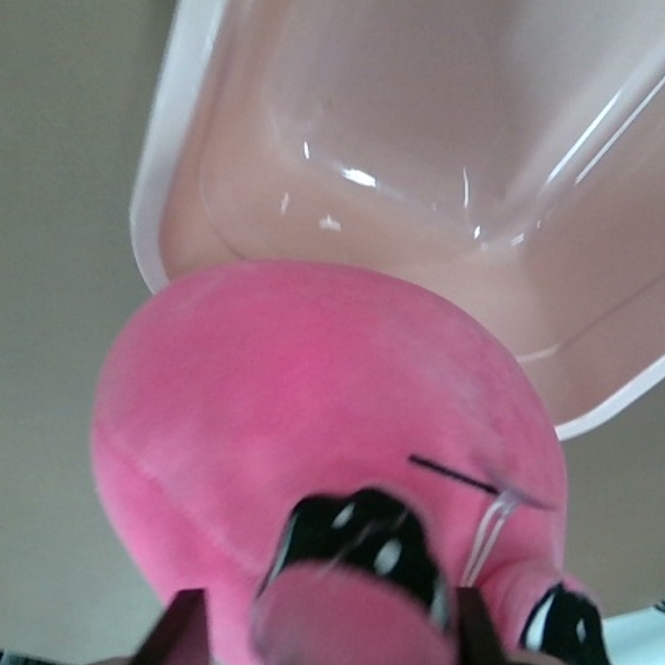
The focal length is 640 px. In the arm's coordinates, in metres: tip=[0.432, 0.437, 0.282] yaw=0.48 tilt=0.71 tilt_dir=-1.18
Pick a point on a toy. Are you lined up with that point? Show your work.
Toy: at (325, 451)
Going straight down, the gripper lands at: (377, 130)
Gap right in the picture: about -0.005 m
Gap up in the picture: about 0.012 m, after correcting for the viewing angle (in raw pixels, the point is below the landing spot)
Picture right, in the arm's axes = (cos(yaw), sin(yaw)) = (cos(0.48), sin(0.48)) = (0.887, 0.462)
Picture up, in the arm's axes = (-sin(yaw), cos(yaw)) = (-0.462, 0.887)
Move = gap right * picture right + gap up * picture up = -0.005 * (0.887, 0.462) + 0.012 * (-0.462, 0.887) = (-0.010, 0.008) m
New position = tip + move = (0.432, 0.437) + (-0.010, 0.008) = (0.422, 0.445) m
Length of the move = sqrt((-0.010)^2 + 0.008^2) = 0.013 m
Lined up (within 0.02 m)? 0.013 < 0.02, so yes
